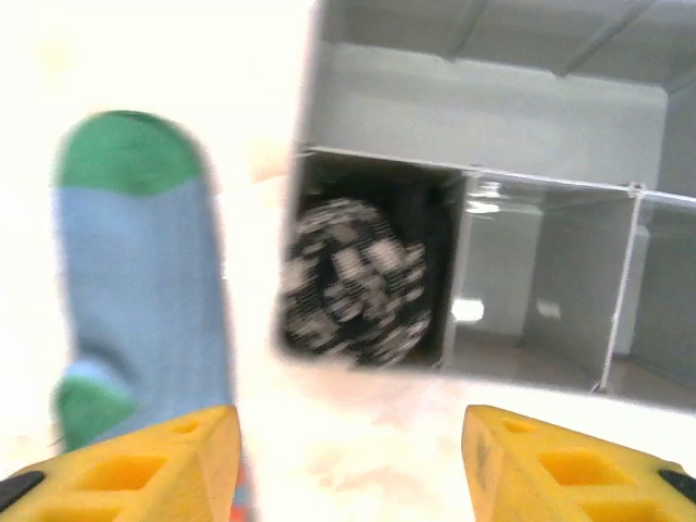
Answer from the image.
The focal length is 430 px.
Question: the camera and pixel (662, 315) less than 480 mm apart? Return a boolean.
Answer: true

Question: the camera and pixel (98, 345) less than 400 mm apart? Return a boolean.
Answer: true

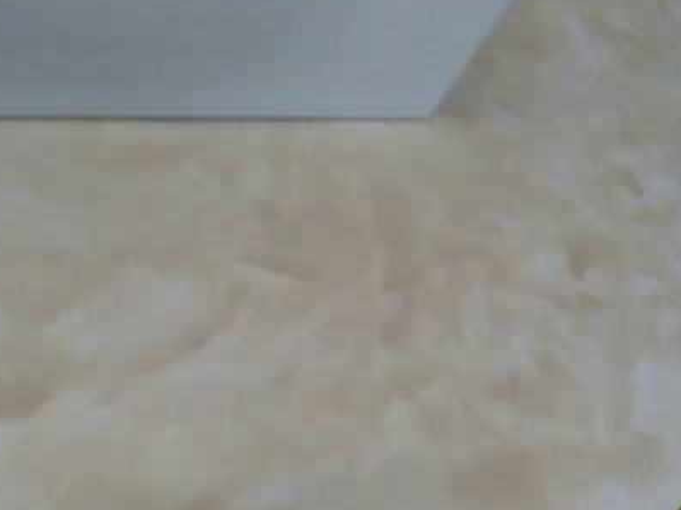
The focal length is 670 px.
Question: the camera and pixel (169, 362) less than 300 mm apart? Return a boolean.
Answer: true

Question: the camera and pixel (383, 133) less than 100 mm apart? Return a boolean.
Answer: false

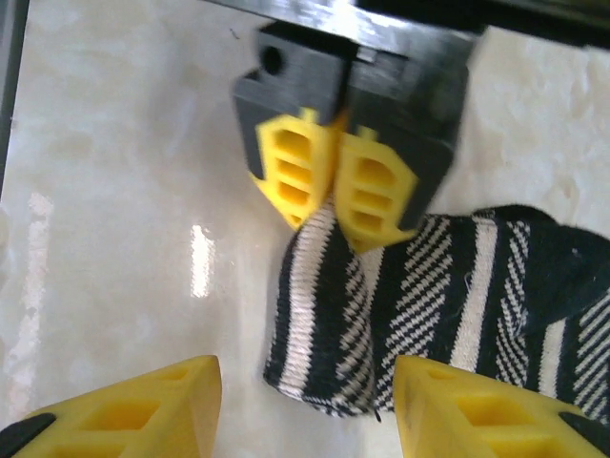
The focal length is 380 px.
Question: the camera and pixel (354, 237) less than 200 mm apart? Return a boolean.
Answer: true

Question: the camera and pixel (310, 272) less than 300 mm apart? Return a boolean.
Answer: true

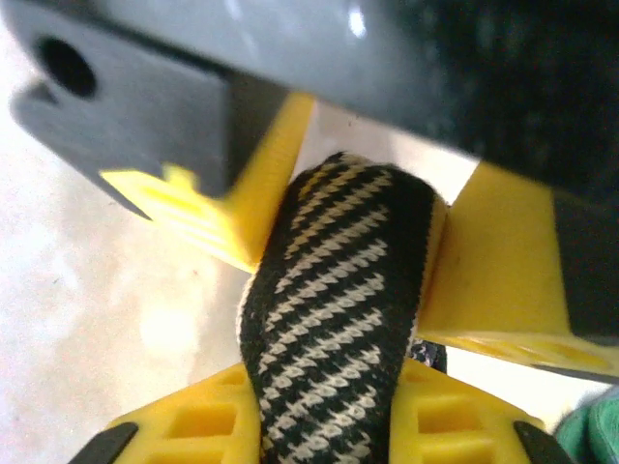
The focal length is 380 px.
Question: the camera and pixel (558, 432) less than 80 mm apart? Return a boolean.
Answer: false

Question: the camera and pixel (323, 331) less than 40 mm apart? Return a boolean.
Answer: false

